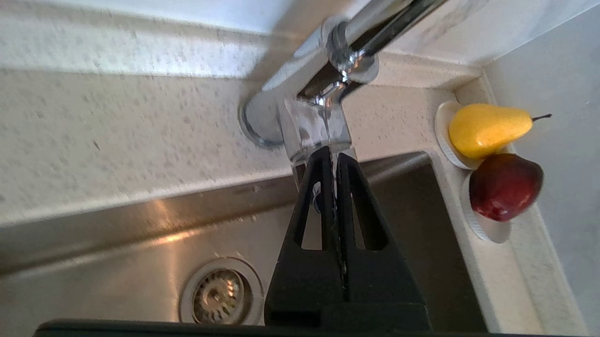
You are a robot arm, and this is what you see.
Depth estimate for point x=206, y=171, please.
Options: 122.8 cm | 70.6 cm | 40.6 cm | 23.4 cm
23.4 cm
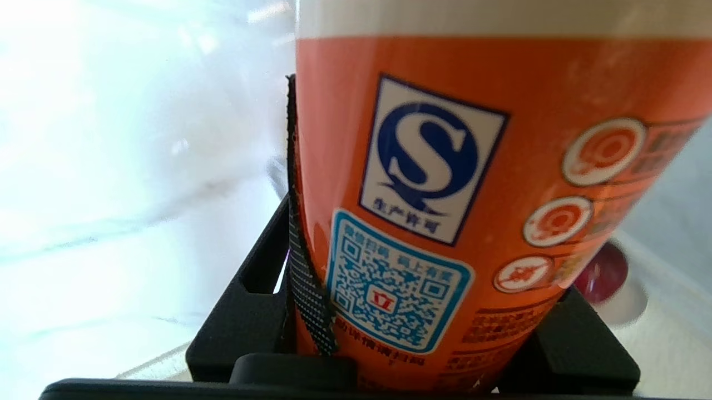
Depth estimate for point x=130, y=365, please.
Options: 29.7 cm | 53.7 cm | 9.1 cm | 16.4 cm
53.7 cm
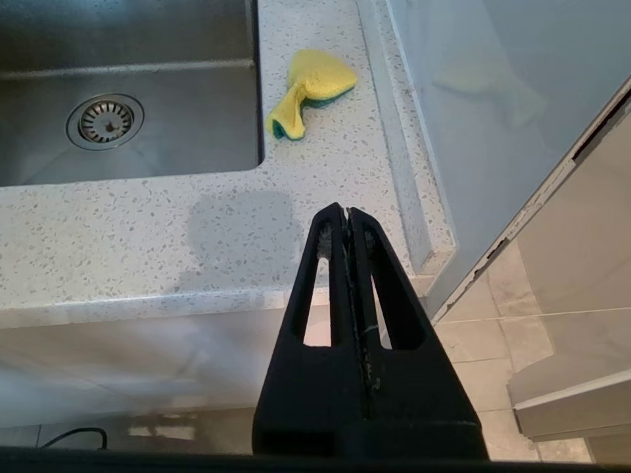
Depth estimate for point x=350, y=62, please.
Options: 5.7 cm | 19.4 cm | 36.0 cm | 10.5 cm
36.0 cm
